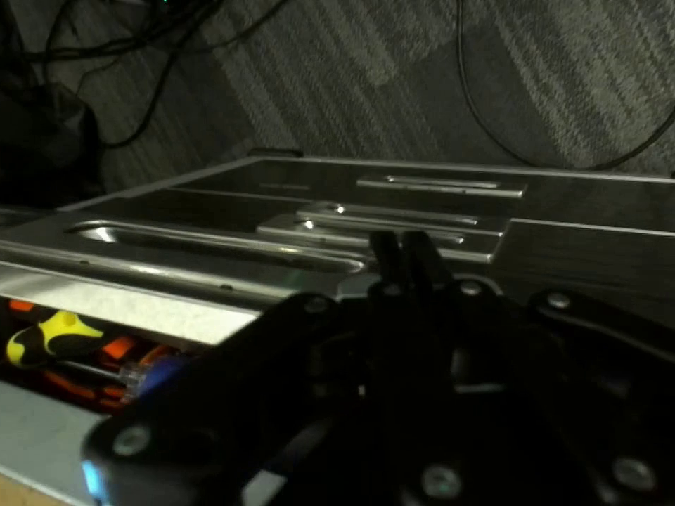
<question>Estimate the extra distance from the camera to point (601, 332) compared with point (148, 440). Measure in mm. Number only.</question>
<answer>30</answer>
<question>what depth is point (105, 445) at
Measure in mm. Number only.</question>
<answer>76</answer>
<question>Camera-to-point (614, 472) range, in mm? Number only.</question>
<answer>66</answer>
<question>Which one is more distant from the lens: point (557, 318) or point (635, 459)?</question>
<answer>point (557, 318)</answer>
<question>Give the 3D distance separating point (138, 415) and point (614, 472). Measure in mm. Number only.</question>
<answer>69</answer>
<question>How far would I have to move to get from point (601, 332) to point (635, 459) in a straight line, in mm? Number only.</question>
<answer>44</answer>
<question>Estimate how far from the lens point (138, 415) is. Measure in mm. Number only.</question>
<answer>83</answer>
